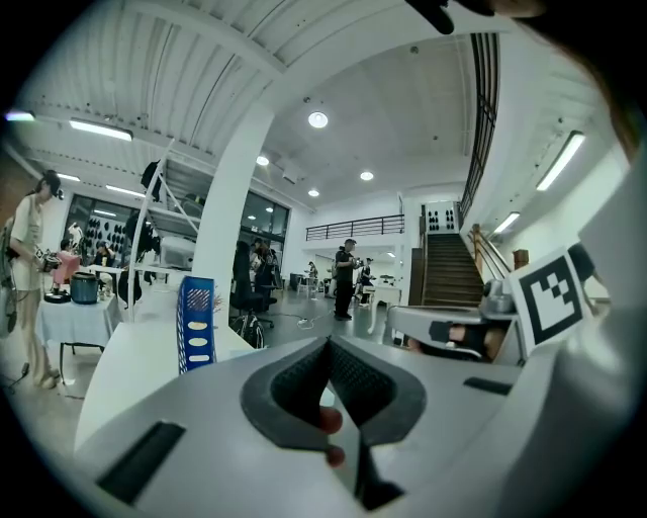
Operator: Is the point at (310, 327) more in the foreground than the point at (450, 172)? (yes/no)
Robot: Yes
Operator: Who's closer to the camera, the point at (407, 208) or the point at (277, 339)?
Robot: The point at (277, 339)
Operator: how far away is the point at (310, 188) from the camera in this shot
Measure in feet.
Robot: 23.3 ft
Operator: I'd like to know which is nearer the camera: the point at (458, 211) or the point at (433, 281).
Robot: The point at (433, 281)
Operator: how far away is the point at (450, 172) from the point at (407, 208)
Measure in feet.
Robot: 17.5 ft
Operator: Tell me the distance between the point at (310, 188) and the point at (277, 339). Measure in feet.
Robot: 23.1 ft
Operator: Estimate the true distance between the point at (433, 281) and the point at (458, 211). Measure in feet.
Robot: 13.9 ft
